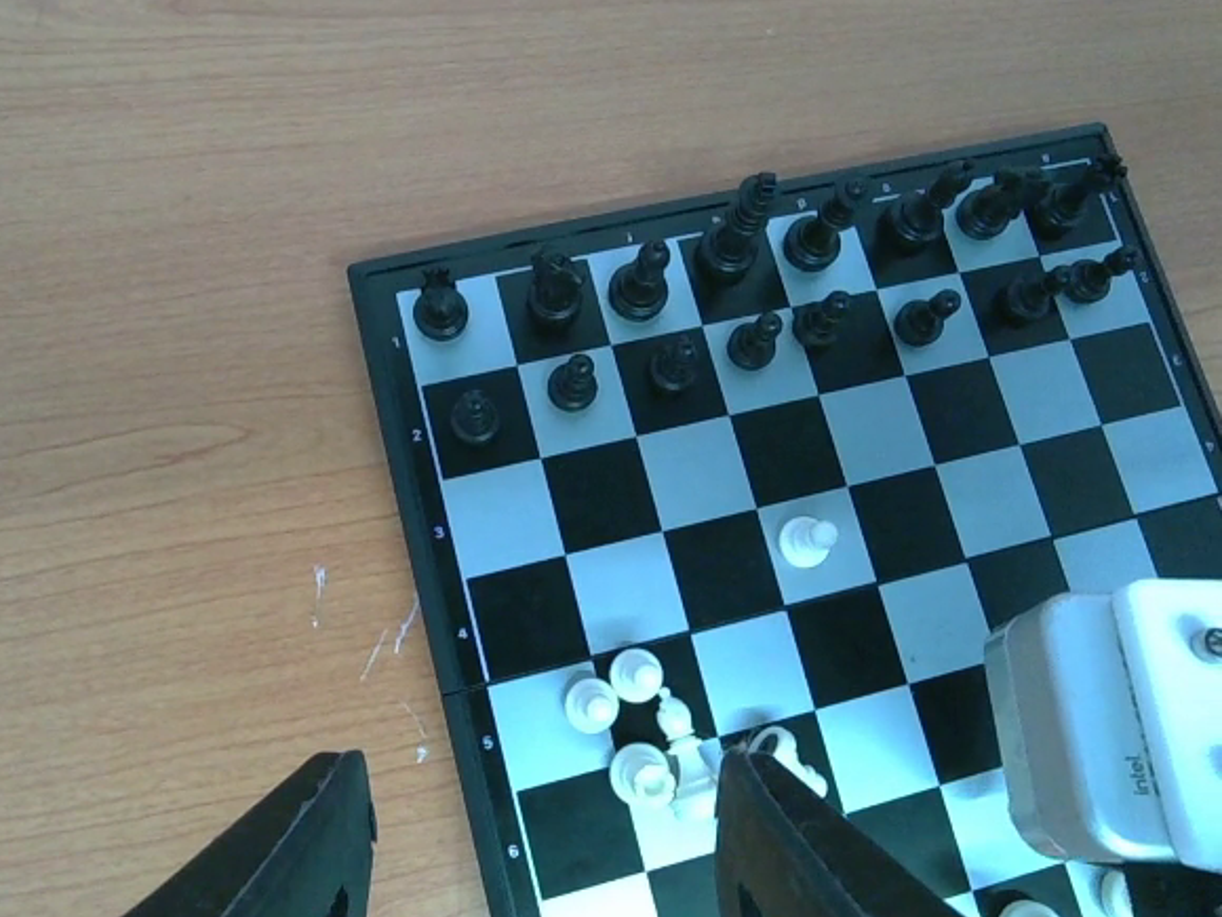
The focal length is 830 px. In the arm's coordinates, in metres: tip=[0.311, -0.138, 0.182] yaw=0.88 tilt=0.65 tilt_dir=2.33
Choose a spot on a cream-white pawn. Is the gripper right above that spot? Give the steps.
Cream-white pawn: pixel (593, 700)
Where the gripper would land: (501, 727)
Offset right in the image ≈ 0.026 m
Offset up in the image ≈ 0.007 m
Image right, in the arm's axes = (cos(yaw), sin(yaw)) = (cos(0.88), sin(0.88)) = (0.637, 0.771)
Image up, in the arm's axes = (-sin(yaw), cos(yaw)) = (-0.771, 0.637)
Move = offset right · image right + offset up · image up = 0.026 · (0.637, 0.771) + 0.007 · (-0.771, 0.637) = (0.011, 0.025) m
Goal = tip + move = (0.311, -0.138) + (0.011, 0.025) = (0.322, -0.113) m
Distance to move = √(0.011² + 0.025²) = 0.027 m
Lined up (within 0.02 m)? 0.027 ≥ 0.02, so no
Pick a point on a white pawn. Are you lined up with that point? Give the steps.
White pawn: pixel (807, 538)
Where the gripper would land: (501, 727)
Offset right in the image ≈ 0.095 m
Offset up in the image ≈ 0.056 m
Image right, in the arm's axes = (cos(yaw), sin(yaw)) = (cos(0.88), sin(0.88)) = (0.637, 0.771)
Image up, in the arm's axes = (-sin(yaw), cos(yaw)) = (-0.771, 0.637)
Move = offset right · image right + offset up · image up = 0.095 · (0.637, 0.771) + 0.056 · (-0.771, 0.637) = (0.017, 0.109) m
Goal = tip + move = (0.311, -0.138) + (0.017, 0.109) = (0.328, -0.029) m
Distance to move = √(0.017² + 0.109²) = 0.110 m
Lined up (within 0.02 m)? 0.110 ≥ 0.02, so no
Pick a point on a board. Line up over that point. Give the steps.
Board: pixel (999, 469)
Where the gripper would land: (501, 727)
Offset right in the image ≈ 0.165 m
Offset up in the image ≈ 0.080 m
Image right, in the arm's axes = (cos(yaw), sin(yaw)) = (cos(0.88), sin(0.88)) = (0.637, 0.771)
Image up, in the arm's axes = (-sin(yaw), cos(yaw)) = (-0.771, 0.637)
Move = offset right · image right + offset up · image up = 0.165 · (0.637, 0.771) + 0.080 · (-0.771, 0.637) = (0.043, 0.178) m
Goal = tip + move = (0.311, -0.138) + (0.043, 0.178) = (0.354, 0.040) m
Distance to move = √(0.043² + 0.178²) = 0.183 m
Lined up to begin with (within 0.02 m)? 0.183 ≥ 0.02, so no
